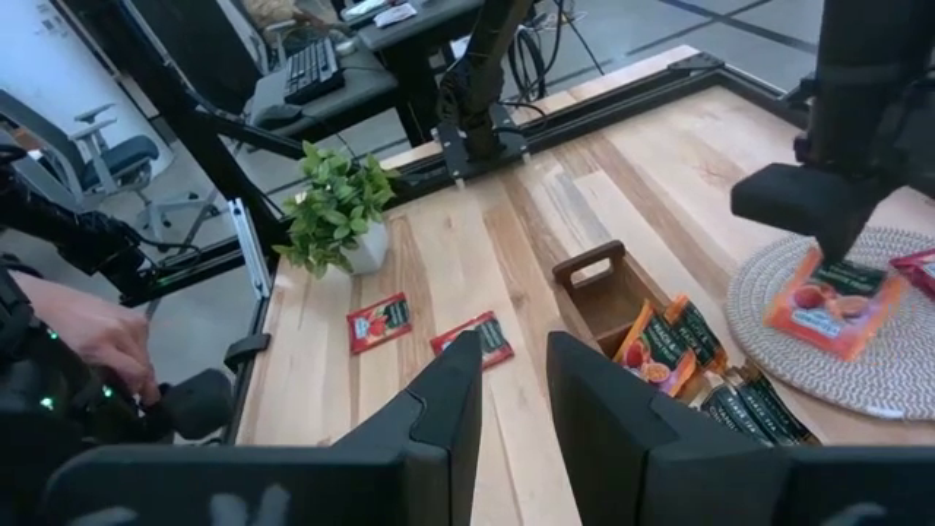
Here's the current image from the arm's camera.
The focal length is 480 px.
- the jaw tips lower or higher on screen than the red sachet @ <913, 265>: lower
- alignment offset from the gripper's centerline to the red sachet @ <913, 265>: right: 0.35 metres, down: 0.08 metres
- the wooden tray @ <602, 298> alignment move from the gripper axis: right: 0.12 metres, down: 0.14 metres
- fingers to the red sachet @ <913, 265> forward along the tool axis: 0.26 metres
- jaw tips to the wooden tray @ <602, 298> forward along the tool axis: 0.33 metres
